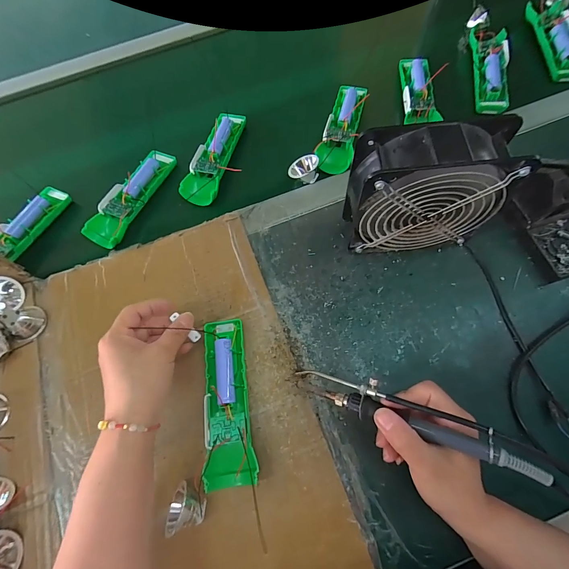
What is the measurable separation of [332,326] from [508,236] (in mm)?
229

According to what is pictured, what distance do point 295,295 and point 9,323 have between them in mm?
318

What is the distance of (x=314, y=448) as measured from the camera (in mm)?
319

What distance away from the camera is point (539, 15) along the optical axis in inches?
16.70

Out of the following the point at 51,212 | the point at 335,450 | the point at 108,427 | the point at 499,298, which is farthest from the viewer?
the point at 51,212

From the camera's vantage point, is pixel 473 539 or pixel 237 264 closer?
pixel 473 539

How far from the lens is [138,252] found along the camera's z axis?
402 mm

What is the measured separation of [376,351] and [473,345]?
10.2 cm

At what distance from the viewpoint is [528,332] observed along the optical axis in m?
0.34

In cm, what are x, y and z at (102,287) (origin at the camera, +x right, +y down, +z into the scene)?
(-22.3, 0.4, 39.2)

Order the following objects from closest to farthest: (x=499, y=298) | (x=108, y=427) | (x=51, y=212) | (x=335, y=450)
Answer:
(x=108, y=427), (x=335, y=450), (x=499, y=298), (x=51, y=212)

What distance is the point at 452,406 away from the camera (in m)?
0.26

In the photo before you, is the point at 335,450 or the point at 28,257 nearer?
the point at 335,450

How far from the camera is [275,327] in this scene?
36.4 cm

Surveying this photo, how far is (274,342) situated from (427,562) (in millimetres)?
240

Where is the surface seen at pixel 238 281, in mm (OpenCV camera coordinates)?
(-57, -4, 393)

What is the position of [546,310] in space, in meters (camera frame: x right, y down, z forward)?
(0.282, 0.028, 0.344)

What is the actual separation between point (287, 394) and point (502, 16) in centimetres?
60.0

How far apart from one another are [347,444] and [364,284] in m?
0.17

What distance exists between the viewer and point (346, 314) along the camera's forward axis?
372 mm

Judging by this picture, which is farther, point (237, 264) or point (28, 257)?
point (28, 257)

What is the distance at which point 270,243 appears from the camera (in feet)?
1.33

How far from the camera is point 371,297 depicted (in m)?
0.38
